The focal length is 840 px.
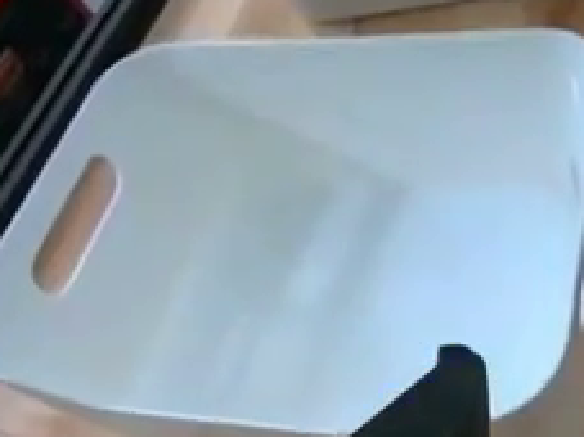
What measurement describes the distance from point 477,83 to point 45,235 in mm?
160

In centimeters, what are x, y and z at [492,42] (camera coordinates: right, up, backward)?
(6.7, 5.9, -27.4)

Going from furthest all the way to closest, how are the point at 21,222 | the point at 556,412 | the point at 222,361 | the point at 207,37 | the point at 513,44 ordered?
1. the point at 207,37
2. the point at 222,361
3. the point at 21,222
4. the point at 513,44
5. the point at 556,412

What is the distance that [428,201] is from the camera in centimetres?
34.3

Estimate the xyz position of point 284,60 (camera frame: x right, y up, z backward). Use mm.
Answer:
(-1, 58, -320)

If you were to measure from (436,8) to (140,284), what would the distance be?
0.197 meters

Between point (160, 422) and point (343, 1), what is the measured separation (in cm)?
23.9

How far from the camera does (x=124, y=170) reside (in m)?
0.350

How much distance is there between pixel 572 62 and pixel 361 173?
0.117 meters

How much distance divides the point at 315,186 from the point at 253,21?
0.146 meters

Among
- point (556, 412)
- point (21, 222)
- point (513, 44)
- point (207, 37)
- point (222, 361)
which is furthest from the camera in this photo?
point (207, 37)

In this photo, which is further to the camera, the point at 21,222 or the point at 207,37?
the point at 207,37

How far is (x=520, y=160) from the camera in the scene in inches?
12.27

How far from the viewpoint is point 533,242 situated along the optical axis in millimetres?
312

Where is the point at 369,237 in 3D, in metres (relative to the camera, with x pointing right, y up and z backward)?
(0.032, -0.008, -0.346)

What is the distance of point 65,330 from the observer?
324mm

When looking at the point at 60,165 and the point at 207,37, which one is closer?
the point at 60,165

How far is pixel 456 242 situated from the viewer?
1.073ft

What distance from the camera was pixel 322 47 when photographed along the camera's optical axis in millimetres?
308

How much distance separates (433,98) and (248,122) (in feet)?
0.275

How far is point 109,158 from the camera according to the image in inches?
13.67

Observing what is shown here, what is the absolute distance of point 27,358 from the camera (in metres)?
0.301
